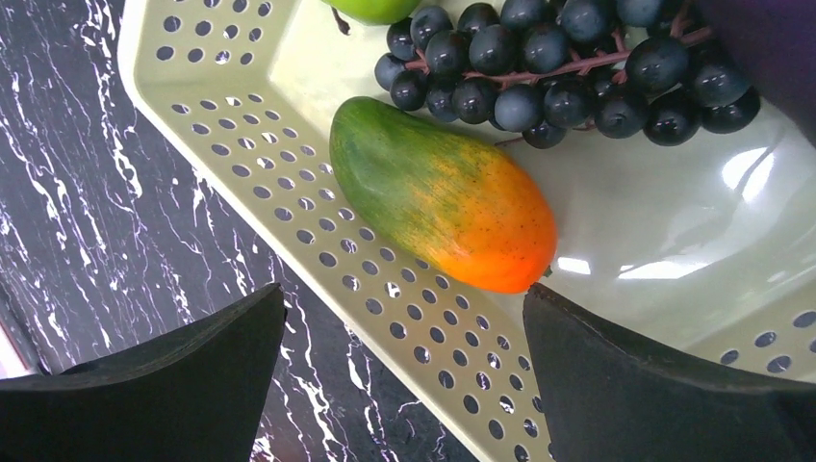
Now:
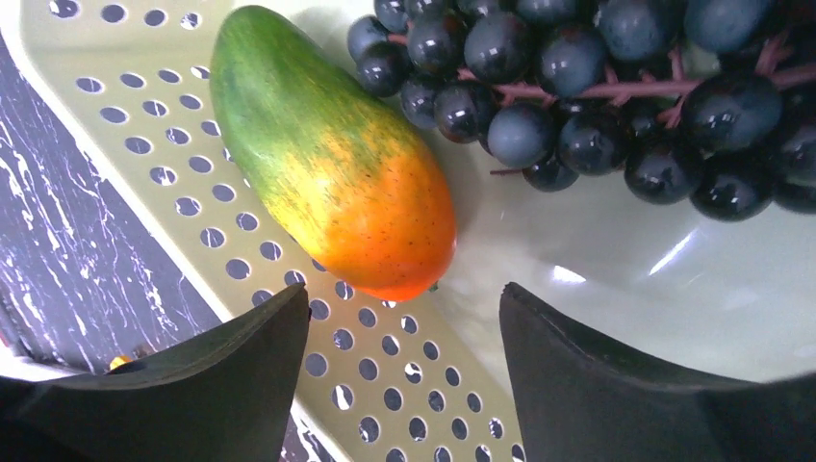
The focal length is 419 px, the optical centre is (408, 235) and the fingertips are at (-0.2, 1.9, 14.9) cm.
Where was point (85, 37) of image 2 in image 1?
[176, 73]
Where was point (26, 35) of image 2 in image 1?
[137, 73]
